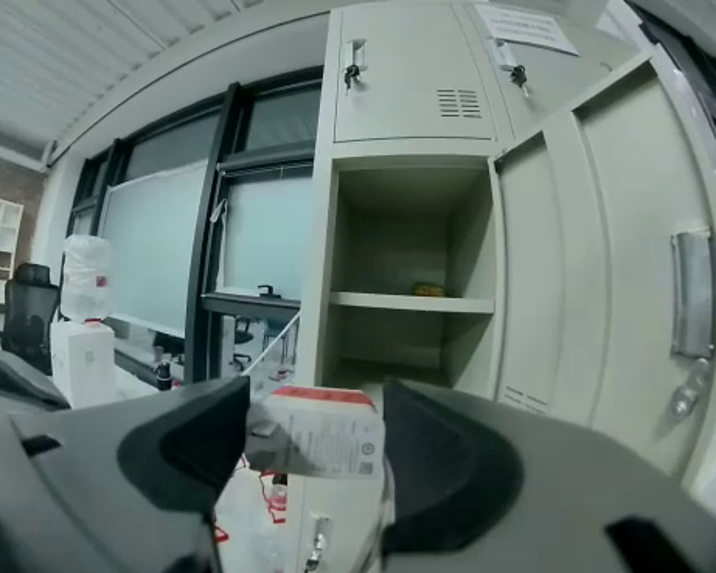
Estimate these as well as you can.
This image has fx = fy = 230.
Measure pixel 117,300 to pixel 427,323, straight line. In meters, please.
2.381 m or so.
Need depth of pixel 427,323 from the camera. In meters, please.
I'd say 0.710 m.
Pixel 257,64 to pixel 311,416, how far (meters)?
Just about 1.974 m.
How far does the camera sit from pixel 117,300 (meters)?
1.410 m from the camera.
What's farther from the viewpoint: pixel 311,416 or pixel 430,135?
pixel 430,135
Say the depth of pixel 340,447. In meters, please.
It's roughly 0.082 m from the lens.
